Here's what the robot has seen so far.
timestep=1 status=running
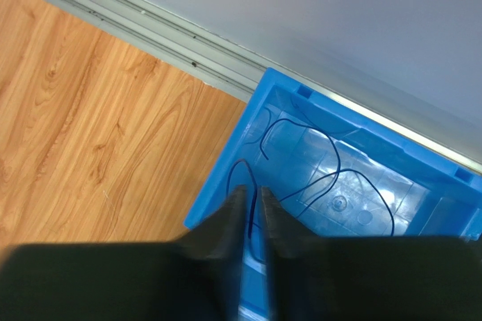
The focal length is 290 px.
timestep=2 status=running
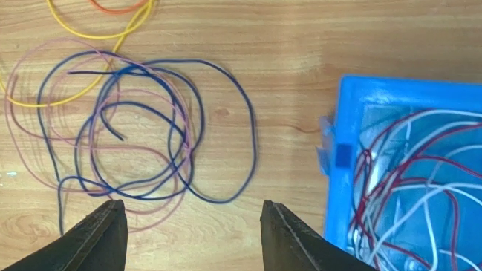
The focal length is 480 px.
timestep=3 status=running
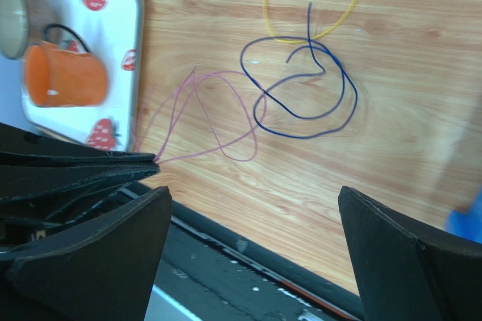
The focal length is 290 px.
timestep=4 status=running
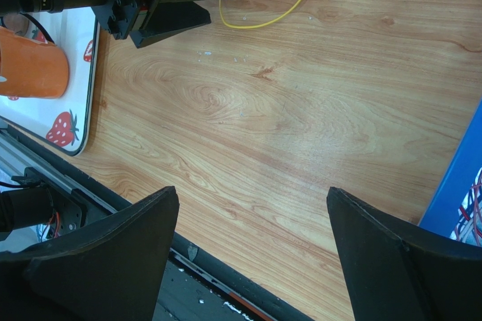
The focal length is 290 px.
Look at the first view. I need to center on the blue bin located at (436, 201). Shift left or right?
right
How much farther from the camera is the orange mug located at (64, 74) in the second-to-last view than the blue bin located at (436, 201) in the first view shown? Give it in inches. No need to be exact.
3 inches
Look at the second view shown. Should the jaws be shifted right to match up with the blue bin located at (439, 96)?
yes
